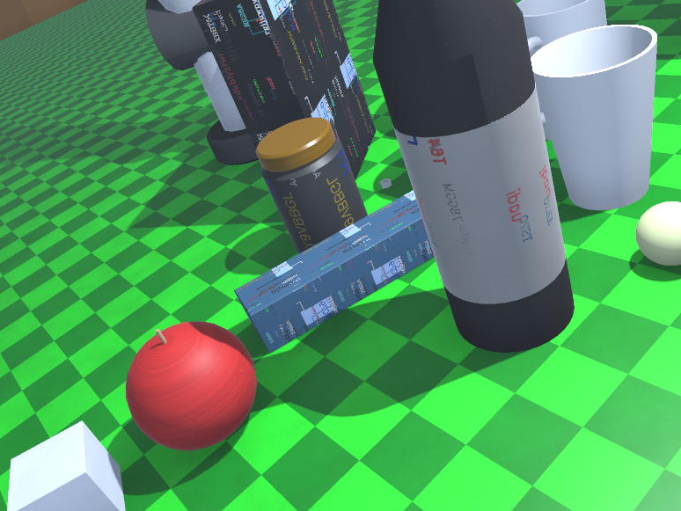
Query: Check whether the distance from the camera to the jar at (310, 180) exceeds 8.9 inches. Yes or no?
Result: Yes
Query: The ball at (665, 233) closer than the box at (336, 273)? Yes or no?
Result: Yes
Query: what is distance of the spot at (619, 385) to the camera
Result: 13.7 inches
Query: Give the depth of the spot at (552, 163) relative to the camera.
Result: 21.7 inches
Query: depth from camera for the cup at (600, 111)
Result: 16.6 inches
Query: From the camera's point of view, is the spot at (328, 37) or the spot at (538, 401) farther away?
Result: The spot at (328, 37)
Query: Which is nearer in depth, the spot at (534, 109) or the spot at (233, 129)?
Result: The spot at (534, 109)
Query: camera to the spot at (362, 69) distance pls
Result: 36.3 inches
